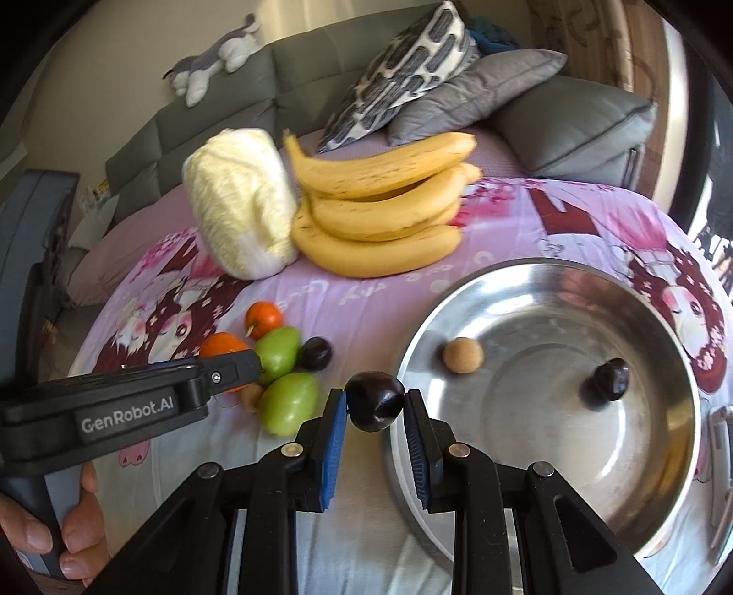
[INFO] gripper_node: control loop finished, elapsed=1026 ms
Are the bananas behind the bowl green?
No, the bananas are yellow with a few dark marks.

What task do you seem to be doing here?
Moving small produce items into a container

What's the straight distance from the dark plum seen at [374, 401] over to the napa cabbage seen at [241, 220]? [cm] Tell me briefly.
Roughly 20.2 cm in a straight line.

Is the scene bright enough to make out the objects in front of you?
Yes, the lighting is bright enough to see the objects clearly, with some shiny reflections.

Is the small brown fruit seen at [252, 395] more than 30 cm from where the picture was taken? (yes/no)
No

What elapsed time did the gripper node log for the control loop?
1026 ms

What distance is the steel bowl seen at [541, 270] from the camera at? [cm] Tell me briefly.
Close to 19.2 cm.

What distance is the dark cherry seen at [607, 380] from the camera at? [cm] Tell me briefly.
Depth: 13.8 cm.

